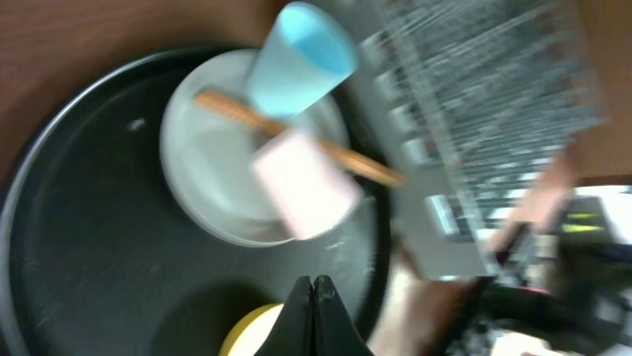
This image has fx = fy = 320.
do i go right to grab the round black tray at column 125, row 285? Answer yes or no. No
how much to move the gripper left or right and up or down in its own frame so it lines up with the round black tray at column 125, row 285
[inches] left 5.9 and down 4.5
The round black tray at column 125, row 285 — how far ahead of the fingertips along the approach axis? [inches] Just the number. 4.6
